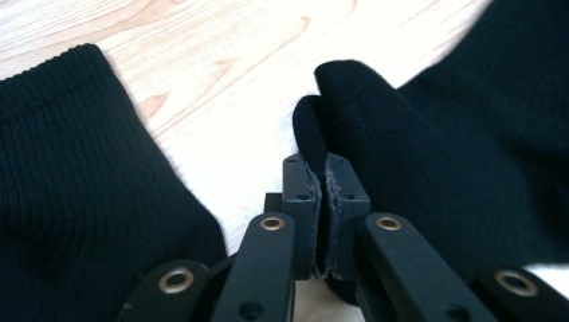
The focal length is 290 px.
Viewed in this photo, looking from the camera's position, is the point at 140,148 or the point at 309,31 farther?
the point at 309,31

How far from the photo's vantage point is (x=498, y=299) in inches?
1.98

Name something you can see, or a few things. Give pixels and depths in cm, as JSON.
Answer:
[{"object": "table", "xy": [222, 61], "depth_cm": 14.3}]

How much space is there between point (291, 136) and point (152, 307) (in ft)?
0.269

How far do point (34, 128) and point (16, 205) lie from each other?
35 mm

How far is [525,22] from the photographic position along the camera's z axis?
0.139 meters

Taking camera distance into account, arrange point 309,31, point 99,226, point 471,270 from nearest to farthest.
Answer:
point 471,270
point 99,226
point 309,31

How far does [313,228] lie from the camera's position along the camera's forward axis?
78mm

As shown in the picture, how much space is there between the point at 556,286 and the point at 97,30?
0.217 m

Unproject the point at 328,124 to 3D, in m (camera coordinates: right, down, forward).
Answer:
(0.016, -0.014, 0.110)

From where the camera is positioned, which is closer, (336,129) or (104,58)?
(336,129)

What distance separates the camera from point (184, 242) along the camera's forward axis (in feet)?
0.295

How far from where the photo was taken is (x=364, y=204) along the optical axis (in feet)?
0.247

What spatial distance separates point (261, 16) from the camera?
0.508 feet

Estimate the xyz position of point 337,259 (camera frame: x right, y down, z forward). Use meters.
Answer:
(0.014, 0.026, 0.077)

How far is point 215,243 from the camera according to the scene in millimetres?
100

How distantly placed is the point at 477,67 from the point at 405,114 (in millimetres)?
51

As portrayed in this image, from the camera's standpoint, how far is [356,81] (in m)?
0.112
